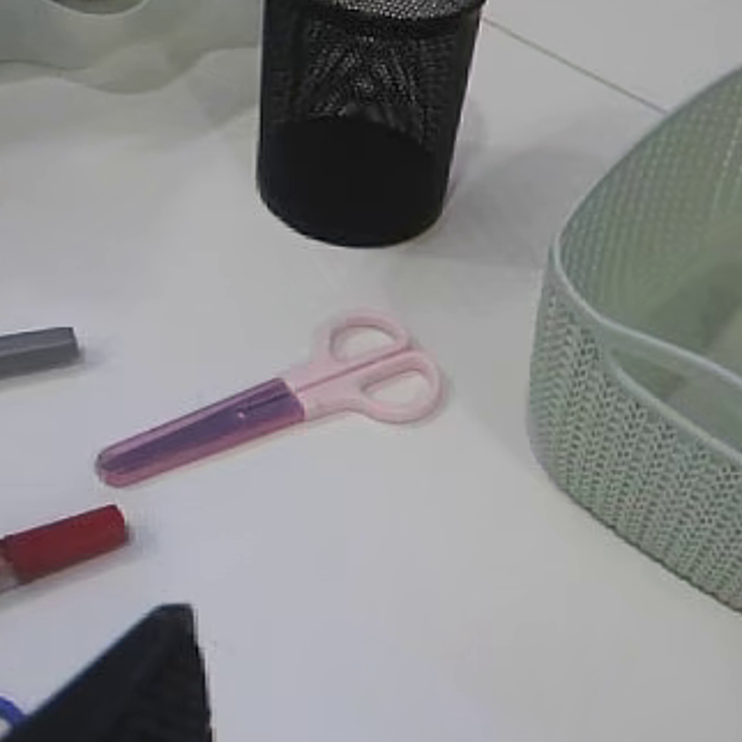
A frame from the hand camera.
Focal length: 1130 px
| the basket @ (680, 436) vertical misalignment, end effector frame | down by 7.1 centimetres |
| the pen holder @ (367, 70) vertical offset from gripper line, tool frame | up by 1.2 centimetres |
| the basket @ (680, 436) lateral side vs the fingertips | right |
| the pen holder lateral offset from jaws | left by 3.5 centimetres |
